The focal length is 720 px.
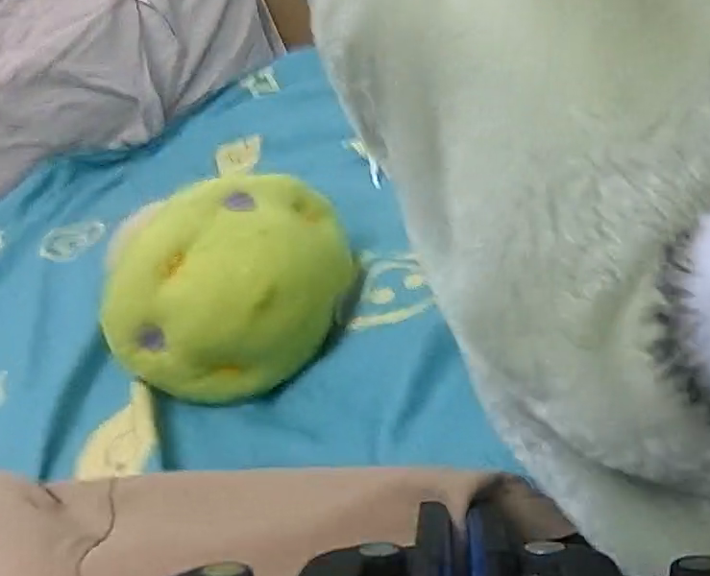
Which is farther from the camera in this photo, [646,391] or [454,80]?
[454,80]

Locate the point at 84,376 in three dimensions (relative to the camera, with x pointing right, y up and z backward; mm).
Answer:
(-171, -52, -422)

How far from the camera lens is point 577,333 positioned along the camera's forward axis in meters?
0.113

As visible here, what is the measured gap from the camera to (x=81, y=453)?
360mm

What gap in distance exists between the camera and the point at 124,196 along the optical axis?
711 mm

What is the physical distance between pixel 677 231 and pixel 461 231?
49 mm

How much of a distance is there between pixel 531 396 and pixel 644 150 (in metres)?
0.052

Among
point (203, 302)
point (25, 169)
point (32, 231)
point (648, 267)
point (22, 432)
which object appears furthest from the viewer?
point (25, 169)

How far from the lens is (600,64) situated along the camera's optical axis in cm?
10.7

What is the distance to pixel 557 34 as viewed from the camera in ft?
0.374

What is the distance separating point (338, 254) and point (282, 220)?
3.5 cm

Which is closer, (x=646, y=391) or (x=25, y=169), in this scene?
(x=646, y=391)

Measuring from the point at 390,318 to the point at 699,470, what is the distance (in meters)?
0.268

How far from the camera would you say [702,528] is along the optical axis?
10.4cm

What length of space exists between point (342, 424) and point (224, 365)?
0.071m

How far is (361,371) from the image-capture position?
344 millimetres

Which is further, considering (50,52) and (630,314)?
(50,52)

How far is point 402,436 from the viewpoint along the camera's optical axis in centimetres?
29.8

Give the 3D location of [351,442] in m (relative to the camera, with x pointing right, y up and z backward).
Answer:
(-0.002, -0.068, -0.311)

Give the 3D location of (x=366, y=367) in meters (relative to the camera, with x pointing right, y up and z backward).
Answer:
(0.005, -0.038, -0.343)

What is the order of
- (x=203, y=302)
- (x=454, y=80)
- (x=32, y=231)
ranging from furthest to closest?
(x=32, y=231) > (x=203, y=302) > (x=454, y=80)

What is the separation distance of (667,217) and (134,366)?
1.044 feet

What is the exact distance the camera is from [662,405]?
0.320 feet
